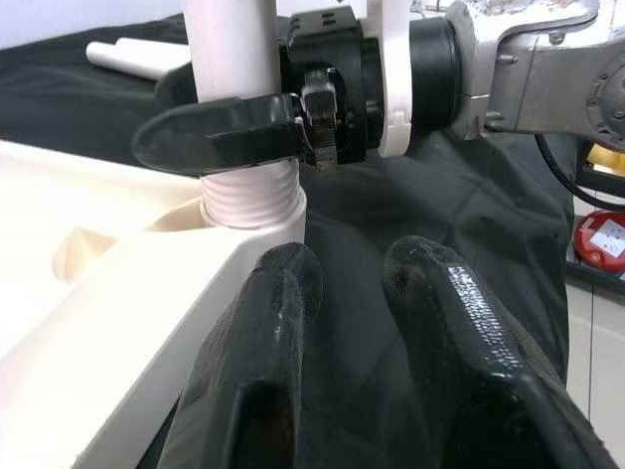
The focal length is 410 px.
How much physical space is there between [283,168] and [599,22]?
13.3 centimetres

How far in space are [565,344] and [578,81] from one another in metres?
0.13

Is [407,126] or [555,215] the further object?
[555,215]

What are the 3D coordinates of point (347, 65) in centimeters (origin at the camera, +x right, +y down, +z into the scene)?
(1.3, -6.4, 15.3)

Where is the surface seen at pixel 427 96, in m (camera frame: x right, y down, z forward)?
(0.048, -0.057, 0.168)

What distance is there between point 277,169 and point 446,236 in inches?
5.18

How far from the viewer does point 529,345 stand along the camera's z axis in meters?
0.06

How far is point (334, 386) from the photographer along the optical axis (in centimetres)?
17.2

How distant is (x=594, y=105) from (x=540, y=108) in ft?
0.06

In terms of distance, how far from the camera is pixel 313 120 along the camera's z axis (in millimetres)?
148

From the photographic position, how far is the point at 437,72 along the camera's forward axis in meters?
0.16

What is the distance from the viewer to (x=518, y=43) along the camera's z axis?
0.16 m

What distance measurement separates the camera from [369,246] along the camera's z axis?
24.2 cm

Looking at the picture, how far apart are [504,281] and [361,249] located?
0.276 feet

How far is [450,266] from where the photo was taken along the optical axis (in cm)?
7.5

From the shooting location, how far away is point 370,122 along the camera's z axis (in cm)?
16.3

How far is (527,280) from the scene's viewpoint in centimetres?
23.3

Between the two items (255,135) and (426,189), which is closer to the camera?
(255,135)

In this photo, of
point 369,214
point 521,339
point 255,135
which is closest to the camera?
point 521,339

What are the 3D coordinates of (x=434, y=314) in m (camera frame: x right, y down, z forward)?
(0.021, 0.014, 0.070)

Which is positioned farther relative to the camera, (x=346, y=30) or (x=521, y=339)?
(x=346, y=30)

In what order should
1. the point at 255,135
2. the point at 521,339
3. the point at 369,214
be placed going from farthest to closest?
the point at 369,214 > the point at 255,135 > the point at 521,339

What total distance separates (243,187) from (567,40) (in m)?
0.14
